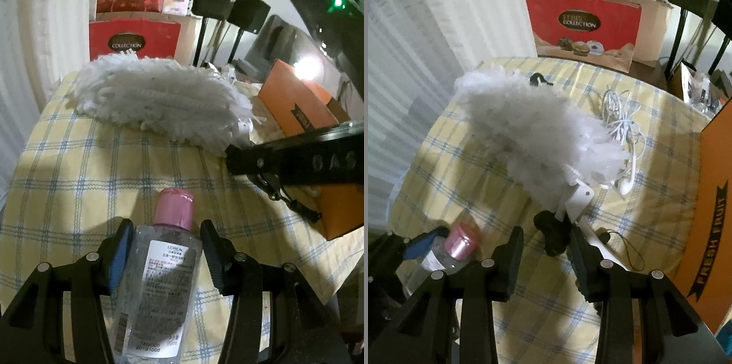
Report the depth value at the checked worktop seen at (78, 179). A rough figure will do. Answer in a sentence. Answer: Measured from the camera, the checked worktop seen at (78, 179) is 13 cm away.
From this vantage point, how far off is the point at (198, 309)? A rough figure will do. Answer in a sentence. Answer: As far as I can tell, the point at (198, 309) is 10 cm from the camera.
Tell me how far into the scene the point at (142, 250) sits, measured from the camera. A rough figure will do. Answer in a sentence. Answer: From the viewpoint of this photo, the point at (142, 250) is 10 cm away.
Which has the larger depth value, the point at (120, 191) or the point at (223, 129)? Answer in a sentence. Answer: For the point at (120, 191) versus the point at (223, 129), the deeper object is the point at (223, 129).
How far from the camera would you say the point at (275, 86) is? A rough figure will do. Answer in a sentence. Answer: In this image, the depth of the point at (275, 86) is roughly 24 cm.
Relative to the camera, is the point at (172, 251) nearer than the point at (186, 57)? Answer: yes
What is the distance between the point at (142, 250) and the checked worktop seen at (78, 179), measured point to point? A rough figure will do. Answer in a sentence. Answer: The distance of the point at (142, 250) from the checked worktop seen at (78, 179) is about 9 cm.
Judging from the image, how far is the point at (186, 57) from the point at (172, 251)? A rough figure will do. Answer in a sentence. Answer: Measured point to point, the point at (186, 57) and the point at (172, 251) are 71 cm apart.
